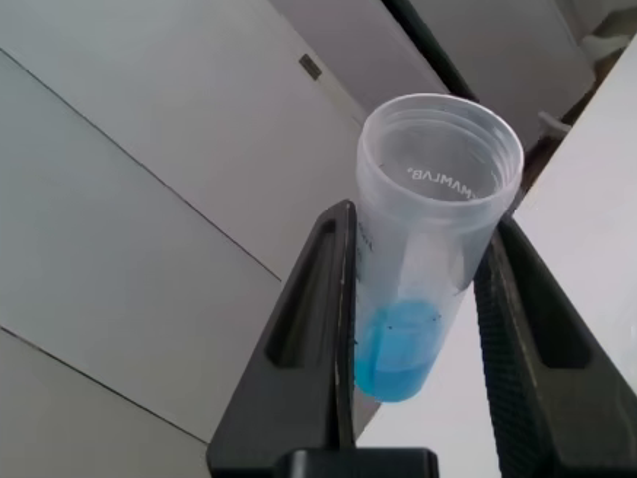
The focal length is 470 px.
Prompt: How far away does the point at (x=123, y=93) sit from the point where this was shot? A rough figure will do. Don't use digits.
Response: Ninety-one centimetres

Prompt: Based on this photo, what's the distance between the point at (x=624, y=265) and the point at (x=26, y=330)? A rough figure will do. Don't use digits.
Response: One hundred two centimetres

Prompt: does the point at (x=26, y=330) exceed 40 centimetres in distance from the camera
Response: Yes

Prompt: At what distance from the camera does the point at (x=634, y=191) appear? A rough figure will do. Don't use digits.
Response: Thirty-five centimetres

Prompt: Distance from the point at (x=123, y=93) to the point at (x=408, y=437)? A rough figure will do. Don't use digits.
Response: Eighty-one centimetres

Prompt: Is the point at (x=615, y=305) or the point at (x=292, y=152) the nearer one?
Response: The point at (x=615, y=305)

Prompt: dist the point at (x=292, y=152) to the point at (x=615, y=305)? A rough figure will do. Don't use digits.
Response: Seventy centimetres

